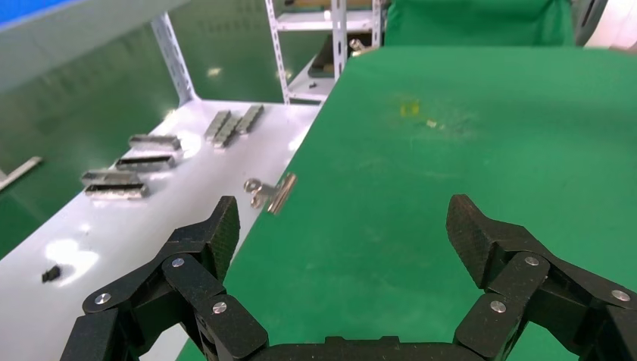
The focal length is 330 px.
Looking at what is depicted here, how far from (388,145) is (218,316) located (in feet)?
1.446

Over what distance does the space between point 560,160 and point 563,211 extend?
96 mm

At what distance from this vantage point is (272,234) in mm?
393

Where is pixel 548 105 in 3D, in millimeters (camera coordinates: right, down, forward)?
(373, -123, 532)

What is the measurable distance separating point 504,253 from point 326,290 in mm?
245

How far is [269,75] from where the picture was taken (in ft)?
8.126

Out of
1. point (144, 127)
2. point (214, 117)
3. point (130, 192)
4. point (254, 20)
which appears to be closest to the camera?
point (130, 192)

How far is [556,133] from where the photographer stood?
1.567 ft

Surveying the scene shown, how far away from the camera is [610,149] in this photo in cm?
44.2

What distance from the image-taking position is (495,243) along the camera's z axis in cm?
11.7

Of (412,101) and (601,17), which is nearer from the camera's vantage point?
(412,101)

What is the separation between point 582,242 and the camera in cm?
34.5

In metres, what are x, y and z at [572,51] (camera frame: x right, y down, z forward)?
(0.512, -0.259, 0.661)

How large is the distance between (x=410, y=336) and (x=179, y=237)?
0.250 meters

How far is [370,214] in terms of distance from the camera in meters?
0.401

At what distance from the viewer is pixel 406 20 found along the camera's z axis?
3.771 feet

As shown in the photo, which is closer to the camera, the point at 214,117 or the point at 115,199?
the point at 115,199

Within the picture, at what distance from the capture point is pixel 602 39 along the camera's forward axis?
1322mm

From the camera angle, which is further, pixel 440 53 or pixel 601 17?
pixel 601 17

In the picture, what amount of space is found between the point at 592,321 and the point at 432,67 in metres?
0.652

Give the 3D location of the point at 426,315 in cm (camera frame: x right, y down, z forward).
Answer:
(10.2, 12.7, 30.7)

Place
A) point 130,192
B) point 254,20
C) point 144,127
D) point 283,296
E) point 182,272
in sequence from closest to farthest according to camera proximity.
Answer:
point 182,272 < point 283,296 < point 130,192 < point 144,127 < point 254,20

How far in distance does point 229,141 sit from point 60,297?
400 mm
